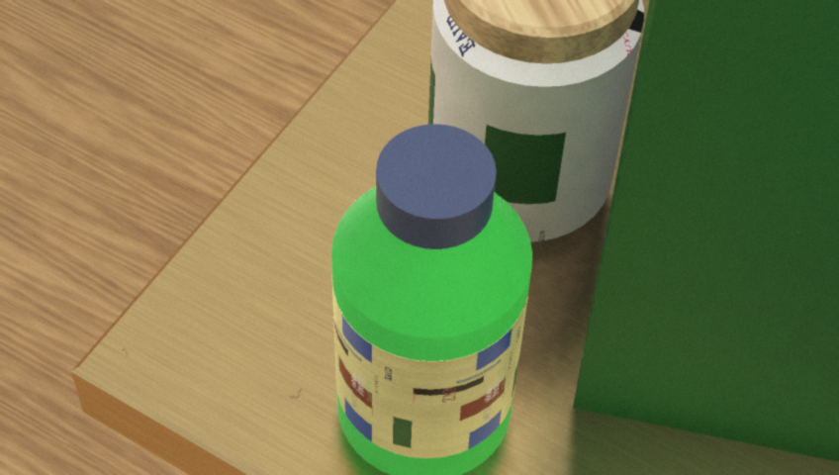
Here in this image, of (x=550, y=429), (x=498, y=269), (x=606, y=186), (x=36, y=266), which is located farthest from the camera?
(x=36, y=266)

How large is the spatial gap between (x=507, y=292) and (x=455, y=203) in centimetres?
3.5

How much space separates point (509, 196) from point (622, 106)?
46mm

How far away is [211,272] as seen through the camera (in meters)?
0.52

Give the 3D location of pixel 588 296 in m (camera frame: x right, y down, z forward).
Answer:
(0.055, 0.019, 0.515)

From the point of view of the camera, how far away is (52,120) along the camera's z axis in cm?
173.0

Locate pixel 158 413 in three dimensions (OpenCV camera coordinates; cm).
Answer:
(-8.0, 5.4, 48.7)

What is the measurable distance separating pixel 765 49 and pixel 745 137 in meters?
0.03

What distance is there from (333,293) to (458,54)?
83 mm

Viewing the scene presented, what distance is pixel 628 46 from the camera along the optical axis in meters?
0.47

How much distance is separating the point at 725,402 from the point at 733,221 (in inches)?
3.45

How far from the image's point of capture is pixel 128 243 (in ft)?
5.37

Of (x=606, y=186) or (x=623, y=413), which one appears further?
(x=606, y=186)

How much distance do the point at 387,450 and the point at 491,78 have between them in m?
0.11

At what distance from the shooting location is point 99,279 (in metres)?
1.61

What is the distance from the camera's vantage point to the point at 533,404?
1.613 feet

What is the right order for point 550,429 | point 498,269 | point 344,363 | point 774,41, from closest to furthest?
point 774,41 < point 498,269 < point 344,363 < point 550,429

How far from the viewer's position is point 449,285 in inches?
15.89

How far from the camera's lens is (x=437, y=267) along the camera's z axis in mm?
401

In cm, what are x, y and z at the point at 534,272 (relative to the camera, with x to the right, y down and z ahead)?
(3.8, 1.2, 52.0)

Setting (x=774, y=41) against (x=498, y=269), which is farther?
(x=498, y=269)

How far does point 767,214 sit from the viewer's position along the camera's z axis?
1.296 ft

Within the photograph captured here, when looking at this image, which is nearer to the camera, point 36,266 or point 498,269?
point 498,269
